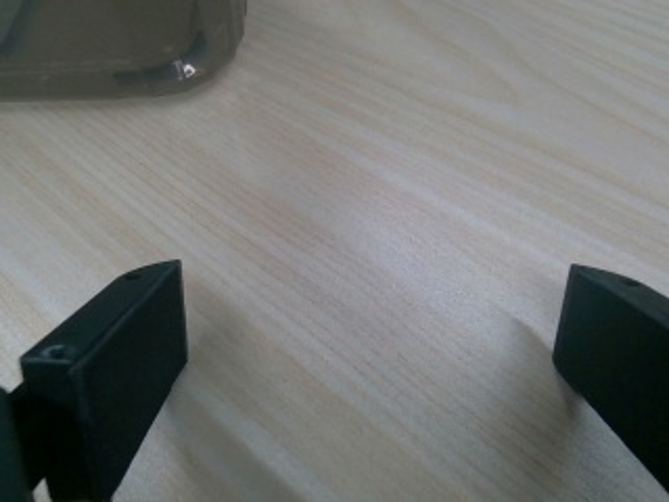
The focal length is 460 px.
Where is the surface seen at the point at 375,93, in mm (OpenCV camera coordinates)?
(12, -48, 139)

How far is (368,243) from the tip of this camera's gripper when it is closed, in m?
0.011

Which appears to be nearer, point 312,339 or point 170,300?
point 170,300

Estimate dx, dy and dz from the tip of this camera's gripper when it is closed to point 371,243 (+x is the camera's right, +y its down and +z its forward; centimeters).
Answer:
(0.3, -1.0, 0.1)

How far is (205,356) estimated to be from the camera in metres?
0.099

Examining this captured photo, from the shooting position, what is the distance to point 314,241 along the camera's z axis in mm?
113

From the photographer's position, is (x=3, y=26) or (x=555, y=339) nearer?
(x=555, y=339)

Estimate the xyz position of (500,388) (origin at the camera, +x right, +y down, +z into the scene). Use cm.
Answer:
(3.5, 2.9, 9.7)

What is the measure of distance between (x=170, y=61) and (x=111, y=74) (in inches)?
0.72

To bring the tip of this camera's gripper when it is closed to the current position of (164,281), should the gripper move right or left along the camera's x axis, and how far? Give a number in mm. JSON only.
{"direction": "left", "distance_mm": 36}

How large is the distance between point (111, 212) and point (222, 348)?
49mm

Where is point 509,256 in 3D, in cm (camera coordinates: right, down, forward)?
(4.3, 0.1, 11.3)

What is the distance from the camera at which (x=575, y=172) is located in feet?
0.413

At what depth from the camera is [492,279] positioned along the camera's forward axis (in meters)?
0.109

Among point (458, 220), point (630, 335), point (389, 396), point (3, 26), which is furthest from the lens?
point (3, 26)

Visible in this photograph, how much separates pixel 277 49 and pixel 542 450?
13.5 cm

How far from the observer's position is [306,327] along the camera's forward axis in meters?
0.103

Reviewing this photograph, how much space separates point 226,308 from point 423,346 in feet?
0.149

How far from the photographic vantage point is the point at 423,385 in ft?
0.318

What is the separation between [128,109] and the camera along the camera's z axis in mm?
133

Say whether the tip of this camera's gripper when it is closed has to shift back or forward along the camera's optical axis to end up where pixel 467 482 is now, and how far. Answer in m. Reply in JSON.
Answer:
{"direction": "back", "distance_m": 0.024}

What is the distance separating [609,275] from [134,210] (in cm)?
10.8

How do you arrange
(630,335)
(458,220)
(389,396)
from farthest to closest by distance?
(458,220) > (389,396) > (630,335)

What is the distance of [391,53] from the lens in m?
0.148

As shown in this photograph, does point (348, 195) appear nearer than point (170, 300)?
No

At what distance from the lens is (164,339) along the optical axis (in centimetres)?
7.8
